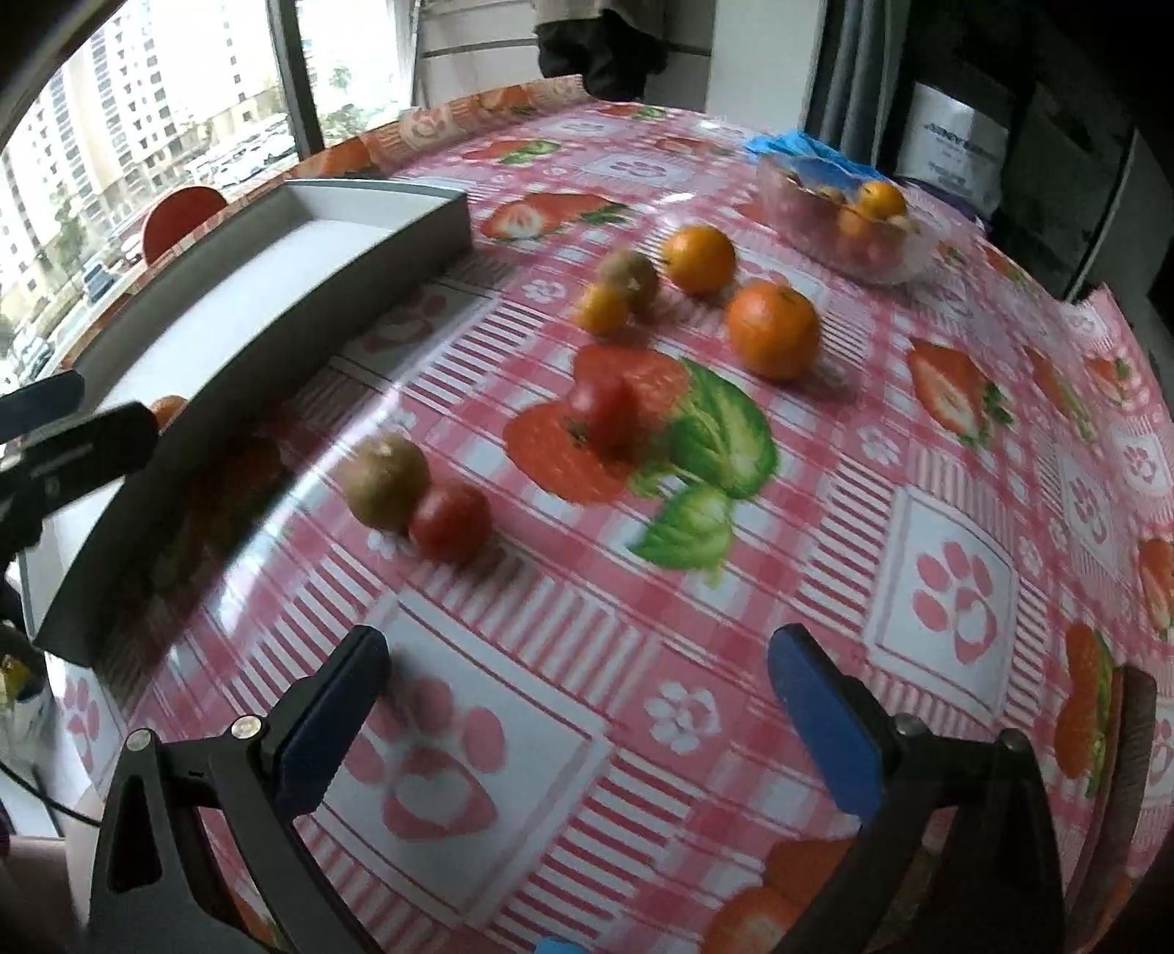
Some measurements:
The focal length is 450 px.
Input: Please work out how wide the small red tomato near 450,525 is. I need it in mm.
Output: Something like 20 mm.
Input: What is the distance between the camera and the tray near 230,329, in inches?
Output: Roughly 7.2 in from the viewpoint.
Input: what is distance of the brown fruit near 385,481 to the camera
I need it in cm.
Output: Its depth is about 11.1 cm.
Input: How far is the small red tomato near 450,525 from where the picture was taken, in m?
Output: That's 0.112 m.
